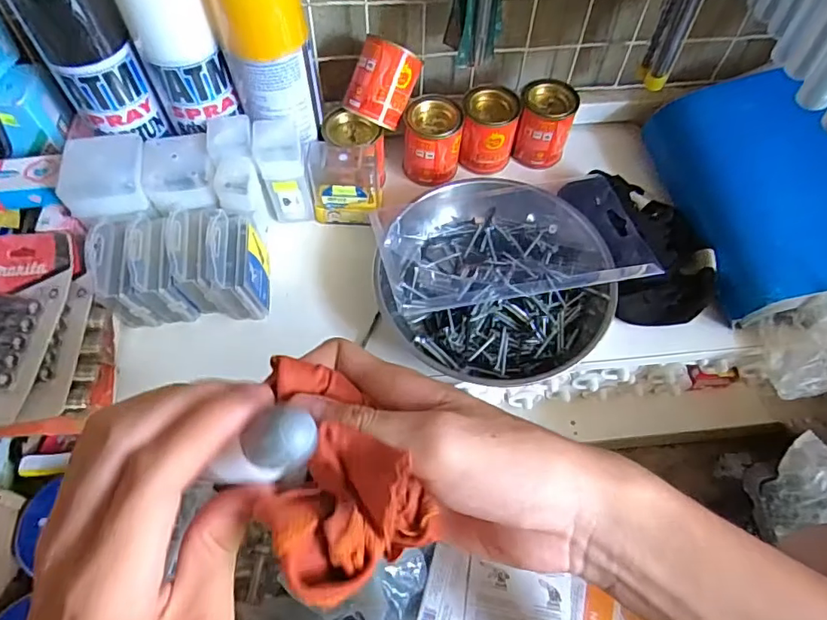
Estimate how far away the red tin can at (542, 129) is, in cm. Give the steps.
Edge pixels: (553, 79), (540, 169)
Real span ≈ 9.1 cm
Span in pixels = sqrt((553 - 540)^2 + (169 - 79)^2) = 91 px
Focal length ≈ 540 px
Distance from the camera = focal length * real span / span in pixels = 540 * 9.1 / 91 = 54.0 cm
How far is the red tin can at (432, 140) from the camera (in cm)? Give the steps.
Edge pixels: (432, 94), (432, 186)
Real span ≈ 8.9 cm
Span in pixels = 186 - 94 = 92 px
Distance from the camera = focal length * real span / span in pixels = 540 * 8.9 / 92 = 52.2 cm
